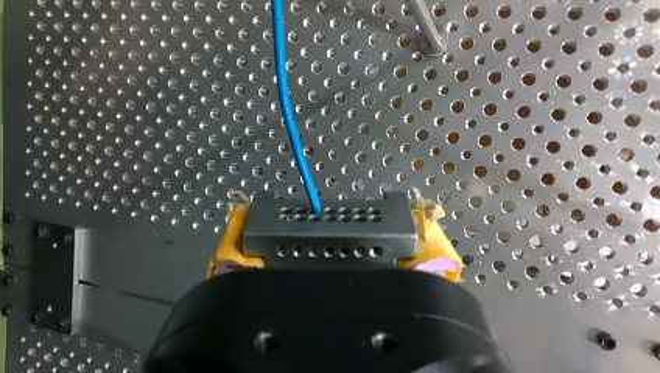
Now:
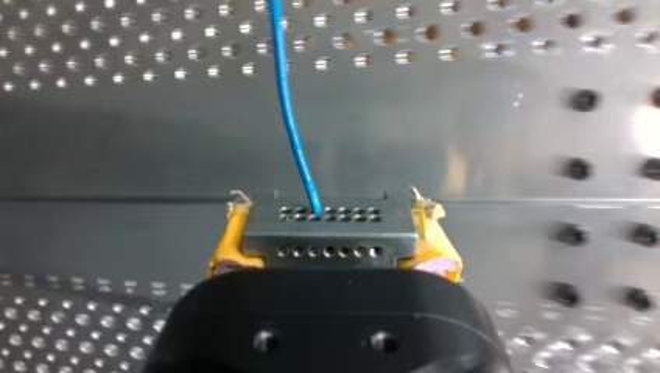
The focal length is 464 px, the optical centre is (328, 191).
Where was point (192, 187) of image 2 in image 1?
hidden
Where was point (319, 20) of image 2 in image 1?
hidden
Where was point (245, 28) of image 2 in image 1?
hidden
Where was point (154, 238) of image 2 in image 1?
hidden
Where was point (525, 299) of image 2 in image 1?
out of view
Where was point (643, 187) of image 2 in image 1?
out of view
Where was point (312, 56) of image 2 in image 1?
hidden
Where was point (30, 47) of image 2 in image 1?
[199, 198]
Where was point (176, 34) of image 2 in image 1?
hidden
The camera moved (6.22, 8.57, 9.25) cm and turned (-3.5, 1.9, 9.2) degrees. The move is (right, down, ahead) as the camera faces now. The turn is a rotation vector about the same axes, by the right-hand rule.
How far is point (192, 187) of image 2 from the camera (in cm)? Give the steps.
Same point in image 1: hidden, so can't triangulate
Depth ~ 26.6 cm
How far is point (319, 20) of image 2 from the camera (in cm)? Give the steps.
Same point in image 1: hidden, so can't triangulate
Depth ~ 22.9 cm
